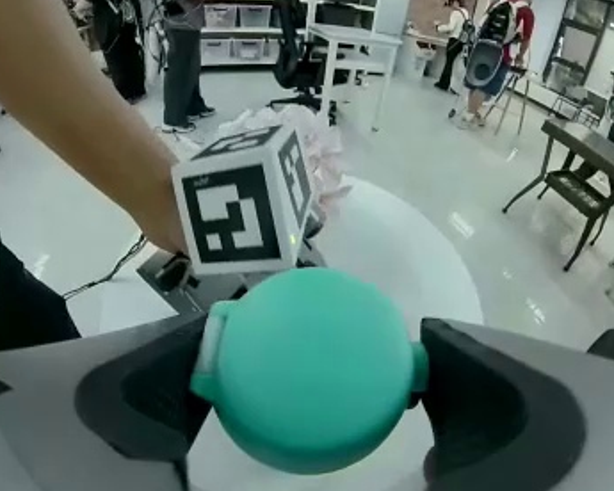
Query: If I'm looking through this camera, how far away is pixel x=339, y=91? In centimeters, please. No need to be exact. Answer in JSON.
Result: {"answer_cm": 268}
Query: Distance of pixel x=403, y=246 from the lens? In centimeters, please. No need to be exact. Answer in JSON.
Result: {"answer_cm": 40}
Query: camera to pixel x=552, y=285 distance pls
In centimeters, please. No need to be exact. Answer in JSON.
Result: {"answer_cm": 117}
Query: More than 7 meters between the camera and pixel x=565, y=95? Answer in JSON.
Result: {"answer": false}
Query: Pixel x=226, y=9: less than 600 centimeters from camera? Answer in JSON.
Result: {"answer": true}
